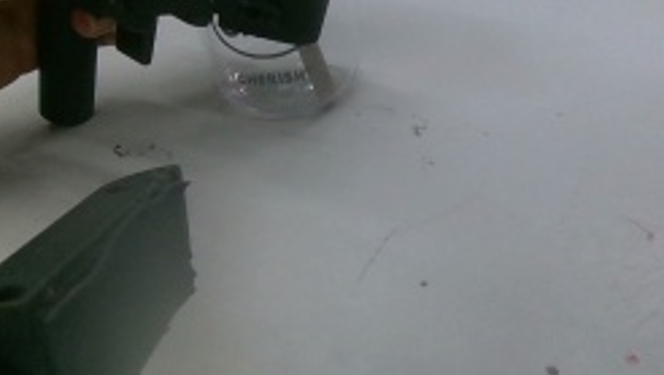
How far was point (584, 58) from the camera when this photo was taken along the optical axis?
281 mm

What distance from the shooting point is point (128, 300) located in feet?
0.24

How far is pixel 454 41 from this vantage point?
1.028 ft

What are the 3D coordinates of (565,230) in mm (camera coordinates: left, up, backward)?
(-79, -15, -191)

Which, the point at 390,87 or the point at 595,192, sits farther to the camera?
the point at 390,87

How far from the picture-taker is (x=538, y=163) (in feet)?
0.73

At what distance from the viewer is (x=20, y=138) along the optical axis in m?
0.29

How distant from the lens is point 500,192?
0.694 feet

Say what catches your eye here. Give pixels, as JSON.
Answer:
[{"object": "clear jar", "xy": [276, 58]}]

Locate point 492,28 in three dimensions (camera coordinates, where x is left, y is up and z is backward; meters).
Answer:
(-0.091, 0.091, -0.322)

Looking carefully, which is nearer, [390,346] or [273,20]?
[390,346]

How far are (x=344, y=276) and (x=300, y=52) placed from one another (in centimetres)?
10.1

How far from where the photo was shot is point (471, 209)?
0.21 meters

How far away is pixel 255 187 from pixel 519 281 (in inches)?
4.25

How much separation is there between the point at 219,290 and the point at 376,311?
52mm

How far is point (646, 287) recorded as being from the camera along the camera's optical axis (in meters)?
0.17

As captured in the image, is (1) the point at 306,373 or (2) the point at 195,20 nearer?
(1) the point at 306,373

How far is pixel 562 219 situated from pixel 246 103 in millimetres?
145
